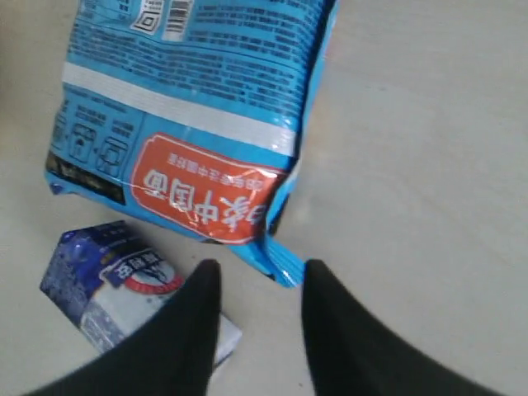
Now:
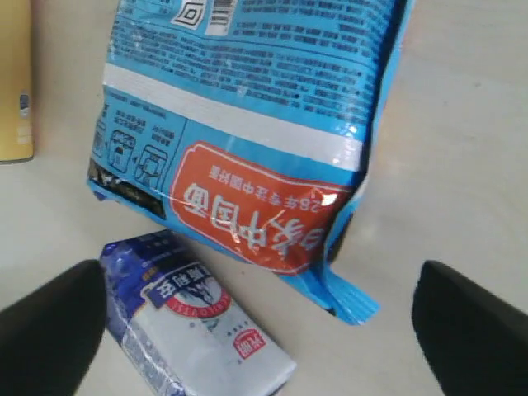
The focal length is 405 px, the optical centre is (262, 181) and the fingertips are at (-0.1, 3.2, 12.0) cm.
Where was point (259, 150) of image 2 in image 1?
[211, 138]
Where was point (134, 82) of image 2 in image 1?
[94, 79]
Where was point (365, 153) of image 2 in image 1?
[297, 142]
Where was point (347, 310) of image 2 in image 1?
[285, 274]
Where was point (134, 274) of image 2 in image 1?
[92, 259]
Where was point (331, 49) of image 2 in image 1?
[269, 55]
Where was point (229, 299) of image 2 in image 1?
[181, 279]
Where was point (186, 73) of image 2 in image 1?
[144, 72]
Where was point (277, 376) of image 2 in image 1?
[226, 342]
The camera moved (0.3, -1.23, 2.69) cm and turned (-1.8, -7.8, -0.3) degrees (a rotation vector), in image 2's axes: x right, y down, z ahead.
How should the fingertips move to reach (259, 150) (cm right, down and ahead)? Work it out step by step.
In image 1: (211, 138)
Lens distortion: small
Corrected for the turn = (211, 138) rotated by (1.8, 7.8, 0.3) degrees = (267, 125)
Disparity in y = 125 - 150 = -25 px
Pixels from centre = 125 - 181 = -56 px
Depth = (focal length * move down - pixels from centre * move ahead) / disparity = (405 * (-1.23) - (-56) * 2.69) / (-25) = (-498.15 - (-150.64)) / (-25) = -347.51 / (-25) = 13.9 cm
Right of the camera = (x - centre x) * depth / focal length = (259 - 262) * 13.9 / 405 = -0.1 cm
Down from the camera = (y - centre y) * depth / focal length = (150 - 181) * 13.9 / 405 = -1.1 cm
From the fingertips = (right, down, depth) - fingertips = (-0.1, -1.1, 13.9) - (-0.1, 3.2, 12.0) = (0.0, -4.3, 1.9) cm
Would the fingertips close on that exact spot? no
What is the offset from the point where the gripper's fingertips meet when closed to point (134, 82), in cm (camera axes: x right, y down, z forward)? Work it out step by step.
In image 1: (94, 79)
Lens distortion: small
Corrected for the turn = (94, 79) rotated by (1.8, 7.8, 0.3) degrees = (155, 70)
Disparity in x = 155 - 134 = 21 px
Pixels from centre = 155 - 262 = -107 px
Depth = (focal length * move right - pixels from centre * move ahead) / disparity = (405 * 0.3 - (-107) * 2.69) / 21 = (121.5 - (-287.83)) / 21 = 409.33 / 21 = 19.5 cm
Right of the camera = (x - centre x) * depth / focal length = (134 - 262) * 19.5 / 405 = -6.2 cm
Down from the camera = (y - centre y) * depth / focal length = (82 - 181) * 19.5 / 405 = -4.8 cm
From the fingertips = (right, down, depth) - fingertips = (-6.2, -4.8, 19.5) - (-0.1, 3.2, 12.0) = (-6.1, -8.0, 7.5) cm
Would the fingertips close on that exact spot? no
